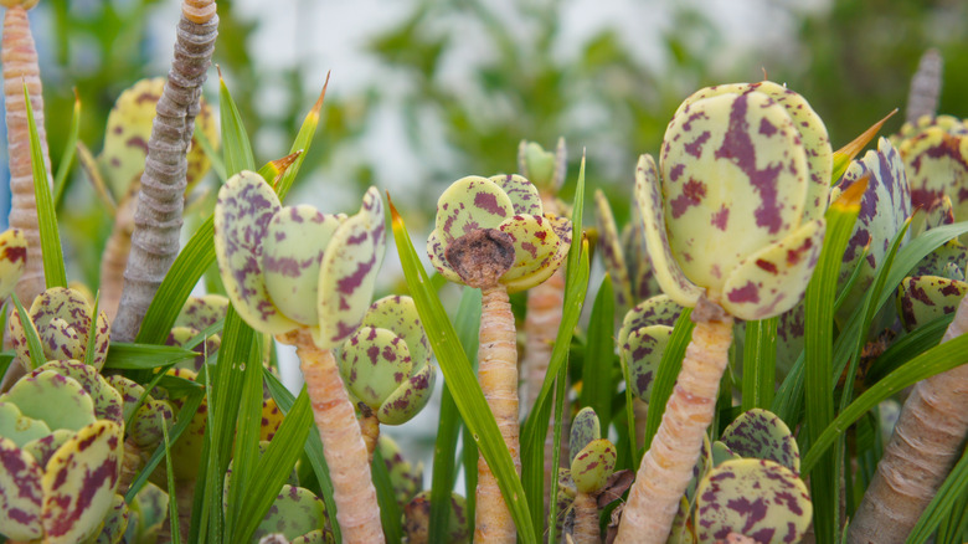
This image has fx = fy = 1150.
**Question:** What depth would a depth sensor at the camera report for the spot at pixel (171, 137) (centimetres)?
**Answer:** 40.8

**Question:** What depth would a depth sensor at the camera report for the spot at pixel (165, 163) (centimetres)?
**Answer:** 41.6

**Question:** What depth would a depth sensor at the camera report for the succulent rosette at pixel (737, 199) (centimetres)?
**Answer:** 31.9

**Question:** What depth would a depth sensor at the camera report for the spot at pixel (693, 246) (centimetres)?
**Answer:** 32.7

